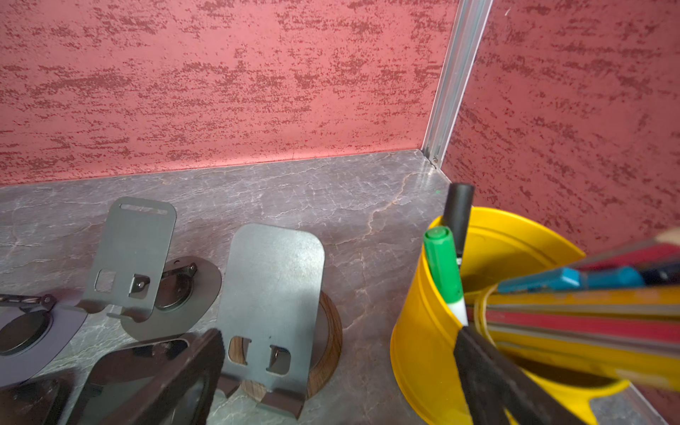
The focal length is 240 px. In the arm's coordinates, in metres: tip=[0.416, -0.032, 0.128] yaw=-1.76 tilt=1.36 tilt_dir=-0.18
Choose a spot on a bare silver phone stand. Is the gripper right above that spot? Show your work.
Bare silver phone stand: at (273, 294)
Going straight down, the gripper lands at: (336, 422)
Gap right in the image ≈ -0.040 m
Gap up in the image ≈ 0.047 m
Image right, in the arm's axes = (cos(yaw), sin(yaw)) = (cos(-1.76), sin(-1.76)) = (-0.188, -0.982)
Image up, in the arm's axes = (-sin(yaw), cos(yaw)) = (0.982, -0.188)
Move = gap right * image right + gap up * image up = -0.040 * (-0.188, -0.982) + 0.047 * (0.982, -0.188) = (0.054, 0.030) m
New position = tip + move = (0.416, -0.032) + (0.054, 0.030) = (0.470, -0.002) m
Distance to move = sqrt(0.054^2 + 0.030^2) = 0.062 m
Lined up (within 0.02 m)? 0.062 >= 0.02, so no
